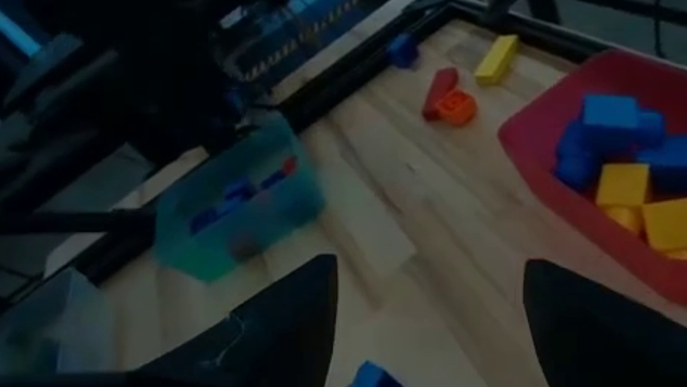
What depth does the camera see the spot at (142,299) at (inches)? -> 23.8
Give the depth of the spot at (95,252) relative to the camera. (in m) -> 0.697
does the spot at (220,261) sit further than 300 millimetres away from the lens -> Yes
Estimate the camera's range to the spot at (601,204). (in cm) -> 32.8
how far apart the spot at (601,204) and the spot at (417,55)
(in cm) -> 39.1
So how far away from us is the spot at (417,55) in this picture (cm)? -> 65.7
